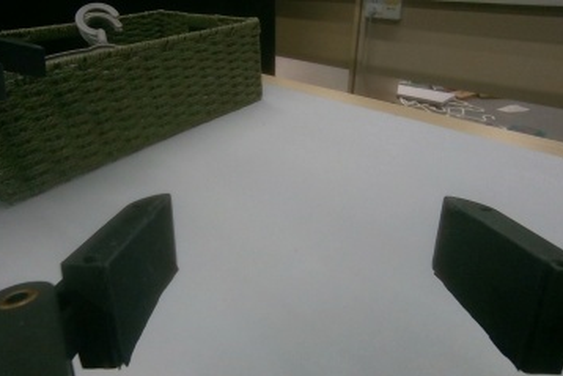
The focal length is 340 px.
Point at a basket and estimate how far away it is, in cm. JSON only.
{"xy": [117, 98], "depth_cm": 37.9}
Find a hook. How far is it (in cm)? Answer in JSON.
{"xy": [93, 35], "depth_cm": 51.2}
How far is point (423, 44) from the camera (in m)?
1.539
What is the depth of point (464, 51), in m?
1.441
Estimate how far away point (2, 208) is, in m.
0.332
